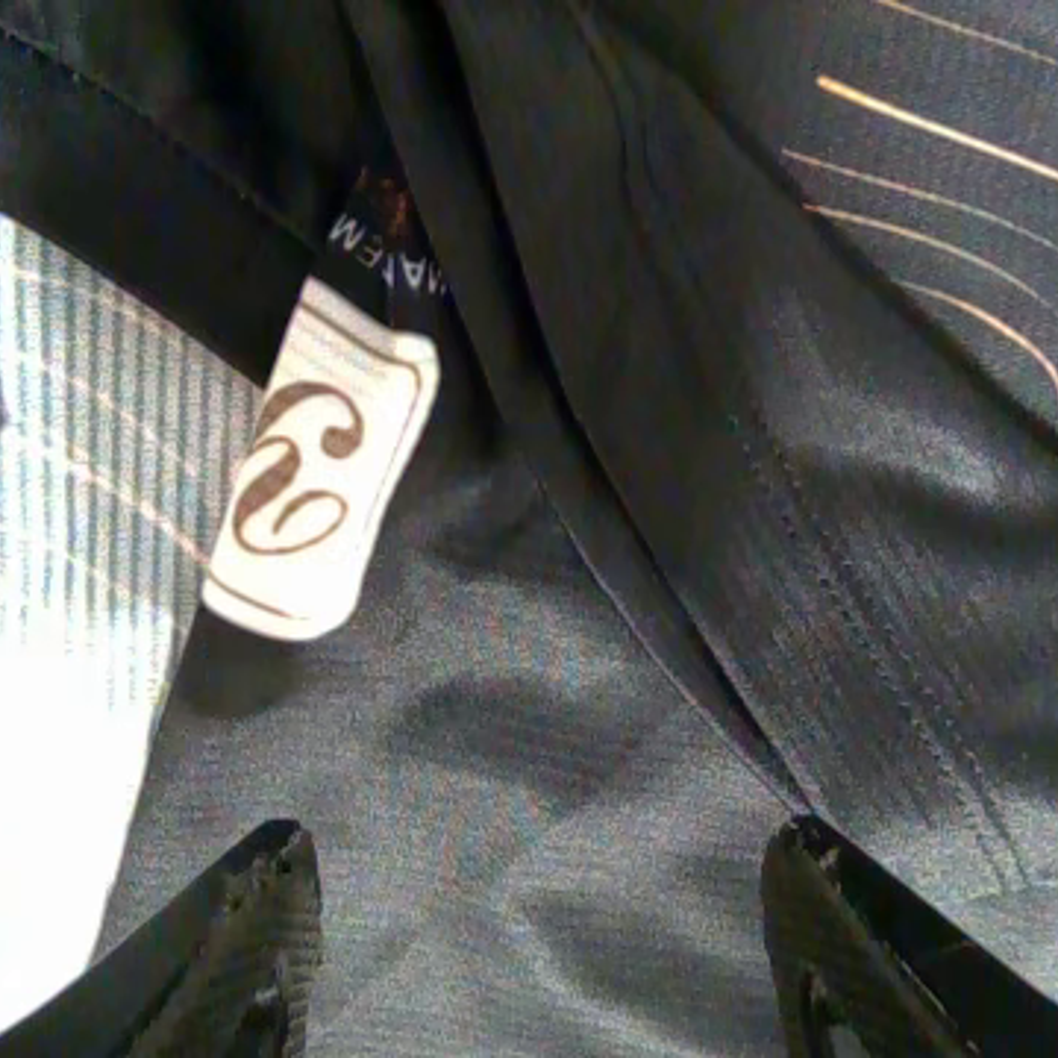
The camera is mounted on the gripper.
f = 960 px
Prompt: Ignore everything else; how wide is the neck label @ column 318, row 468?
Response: 1.6cm.

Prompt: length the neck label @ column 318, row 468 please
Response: 3.8cm.

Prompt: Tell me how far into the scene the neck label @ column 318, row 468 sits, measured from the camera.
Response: 10.7cm.

